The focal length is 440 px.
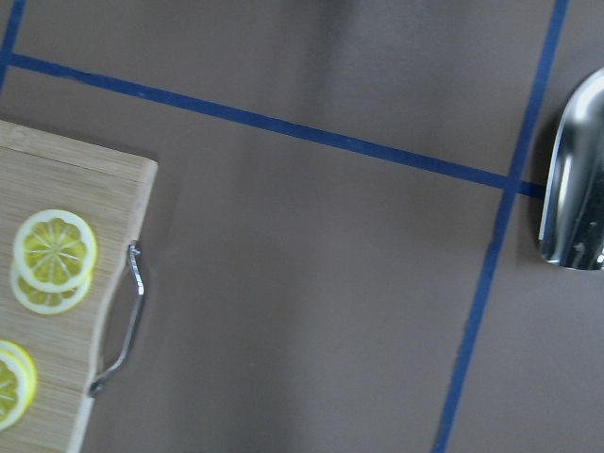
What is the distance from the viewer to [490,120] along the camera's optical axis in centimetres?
32.3

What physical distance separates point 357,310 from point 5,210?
269 millimetres

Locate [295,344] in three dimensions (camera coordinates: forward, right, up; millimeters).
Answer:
(327, -6, -90)

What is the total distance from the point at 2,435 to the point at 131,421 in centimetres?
9.0

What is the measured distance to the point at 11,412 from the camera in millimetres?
311

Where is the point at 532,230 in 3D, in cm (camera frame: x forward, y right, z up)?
(32.2, 16.9, -0.4)

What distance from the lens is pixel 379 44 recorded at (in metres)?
0.33

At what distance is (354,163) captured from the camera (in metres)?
0.33

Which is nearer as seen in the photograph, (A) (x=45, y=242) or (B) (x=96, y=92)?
(A) (x=45, y=242)

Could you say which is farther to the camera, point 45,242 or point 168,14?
point 168,14

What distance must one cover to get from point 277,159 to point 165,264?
0.12 metres

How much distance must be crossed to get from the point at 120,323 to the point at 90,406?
0.07 meters

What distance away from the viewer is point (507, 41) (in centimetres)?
32.3

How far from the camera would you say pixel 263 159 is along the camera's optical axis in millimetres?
328

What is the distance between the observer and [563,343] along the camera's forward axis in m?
0.32

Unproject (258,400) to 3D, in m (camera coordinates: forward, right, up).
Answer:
(0.328, -0.034, -0.132)

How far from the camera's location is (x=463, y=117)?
0.32 m

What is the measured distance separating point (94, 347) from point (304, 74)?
25.4cm

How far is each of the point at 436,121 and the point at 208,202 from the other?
18.1 cm

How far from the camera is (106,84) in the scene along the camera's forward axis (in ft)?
1.09
